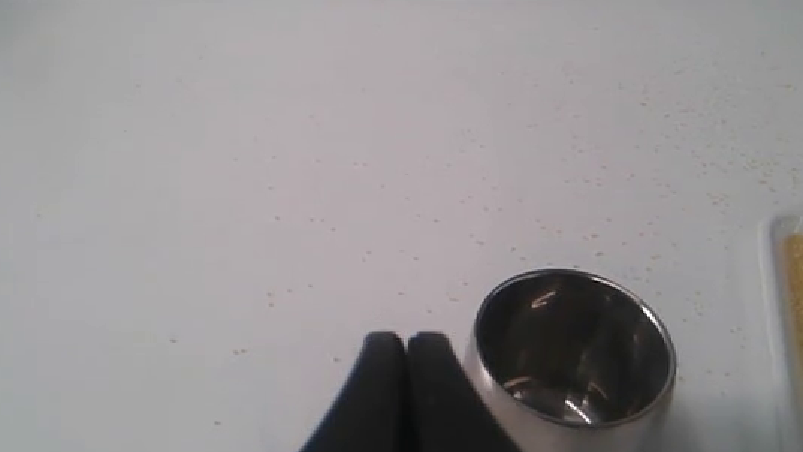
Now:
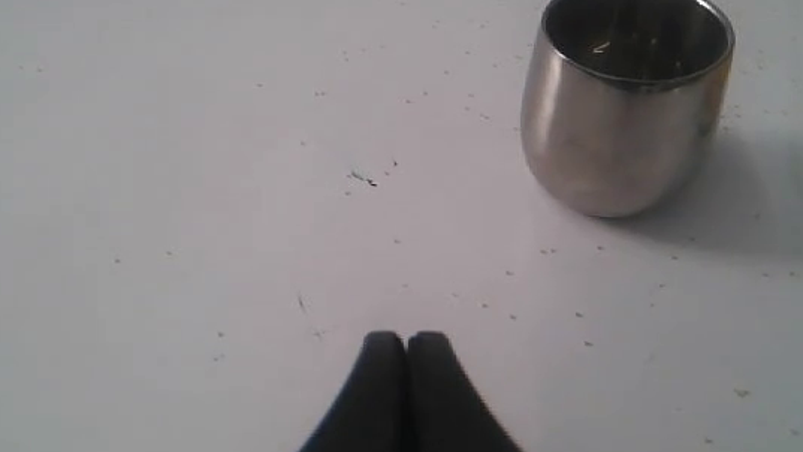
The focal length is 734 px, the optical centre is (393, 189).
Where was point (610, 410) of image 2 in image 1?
out of view
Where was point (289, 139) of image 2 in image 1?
[207, 420]
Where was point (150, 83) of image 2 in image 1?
[55, 342]
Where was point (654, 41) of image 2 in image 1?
[594, 328]
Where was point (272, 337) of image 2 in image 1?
out of view
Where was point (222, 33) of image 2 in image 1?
[140, 271]
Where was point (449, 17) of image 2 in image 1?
[384, 247]
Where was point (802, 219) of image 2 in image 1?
out of view
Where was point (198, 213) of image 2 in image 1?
out of view
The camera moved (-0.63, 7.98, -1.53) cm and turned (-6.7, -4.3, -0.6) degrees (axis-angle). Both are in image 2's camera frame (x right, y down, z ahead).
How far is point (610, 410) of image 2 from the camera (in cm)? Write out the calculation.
In image 1: out of view, so can't triangulate
Depth ≈ 23.3 cm
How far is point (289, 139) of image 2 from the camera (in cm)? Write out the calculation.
In image 1: (207, 420)
Lens distortion: small
With the camera's turn undone = (207, 420) rotated by (6.7, 4.3, 0.6) degrees = (267, 324)
Shift in y = 324 − 139 = 185 px
Pixels from centre = 324 − 189 = 135 px
Depth = (focal length × move down − pixels from centre × move ahead) / shift = (734 × 7.98 − 135 × (-1.53)) / 185 = (5857.32 − (-206.55)) / 185 = 6063.87 / 185 = 32.8 cm
